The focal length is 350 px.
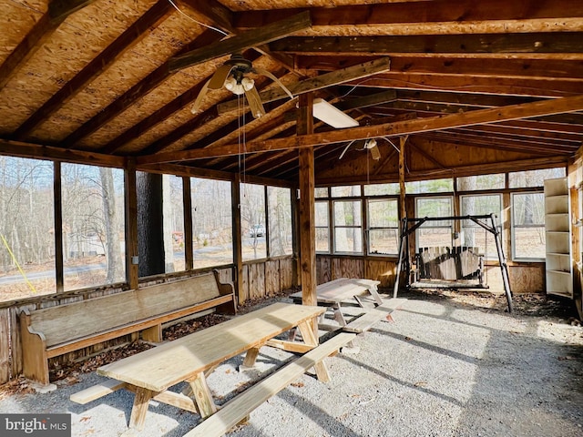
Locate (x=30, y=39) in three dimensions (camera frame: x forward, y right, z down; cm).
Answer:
(284, -213, -146)

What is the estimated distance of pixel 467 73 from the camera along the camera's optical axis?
3326 mm

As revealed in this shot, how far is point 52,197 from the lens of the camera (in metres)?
4.57

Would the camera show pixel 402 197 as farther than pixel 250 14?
Yes

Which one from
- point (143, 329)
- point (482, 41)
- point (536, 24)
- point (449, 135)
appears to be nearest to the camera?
point (536, 24)

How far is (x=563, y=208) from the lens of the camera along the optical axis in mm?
6324

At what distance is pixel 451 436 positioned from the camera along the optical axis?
266 cm

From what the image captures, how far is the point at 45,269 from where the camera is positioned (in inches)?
176

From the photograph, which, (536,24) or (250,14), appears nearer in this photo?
(536,24)

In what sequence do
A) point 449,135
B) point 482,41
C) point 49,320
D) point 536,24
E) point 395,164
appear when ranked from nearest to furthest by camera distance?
1. point 536,24
2. point 482,41
3. point 49,320
4. point 449,135
5. point 395,164

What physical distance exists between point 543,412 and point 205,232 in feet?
18.5

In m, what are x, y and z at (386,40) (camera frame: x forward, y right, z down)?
(3.21, 0.88, -1.64)

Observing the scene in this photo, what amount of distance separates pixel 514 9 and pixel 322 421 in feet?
11.1

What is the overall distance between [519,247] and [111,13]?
7.83 metres

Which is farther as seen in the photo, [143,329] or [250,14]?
[143,329]

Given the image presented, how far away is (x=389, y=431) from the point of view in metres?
2.76

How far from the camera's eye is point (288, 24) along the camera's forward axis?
2.75 meters

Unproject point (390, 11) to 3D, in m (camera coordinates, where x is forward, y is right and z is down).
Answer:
(2.66, 0.76, -1.58)

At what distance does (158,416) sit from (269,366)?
137cm

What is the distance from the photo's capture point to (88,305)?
14.8 feet

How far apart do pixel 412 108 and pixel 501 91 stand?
2023mm

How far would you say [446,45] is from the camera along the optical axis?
294 cm

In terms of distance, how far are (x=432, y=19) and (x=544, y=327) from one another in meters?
4.83
